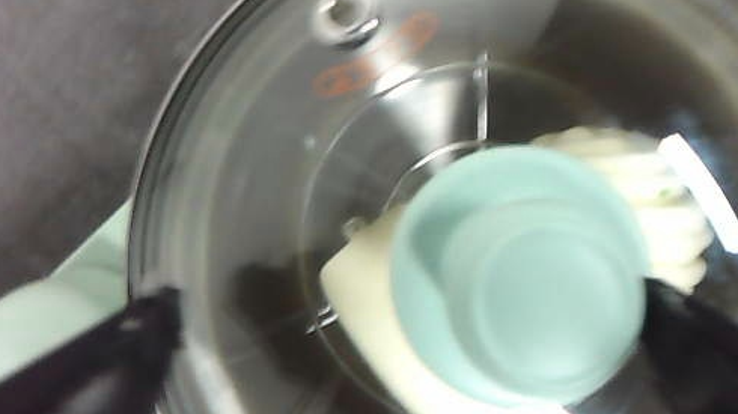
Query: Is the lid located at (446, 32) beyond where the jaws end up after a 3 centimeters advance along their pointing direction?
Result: Yes.
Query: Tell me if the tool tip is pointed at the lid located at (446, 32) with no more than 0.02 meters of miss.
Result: No.
